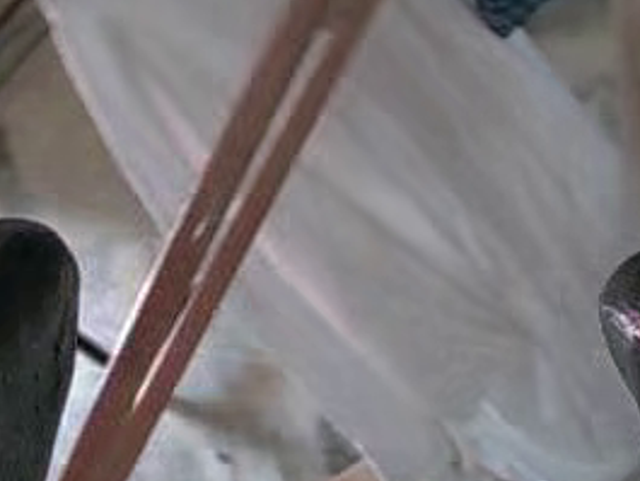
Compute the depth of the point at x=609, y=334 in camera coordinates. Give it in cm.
10.6 centimeters
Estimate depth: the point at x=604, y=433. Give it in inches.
29.3 inches
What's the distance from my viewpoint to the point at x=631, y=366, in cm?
10.1 centimeters
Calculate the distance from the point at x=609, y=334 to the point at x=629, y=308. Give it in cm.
0.7 centimeters
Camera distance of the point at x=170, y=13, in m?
0.379 meters
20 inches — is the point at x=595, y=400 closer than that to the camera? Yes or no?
no
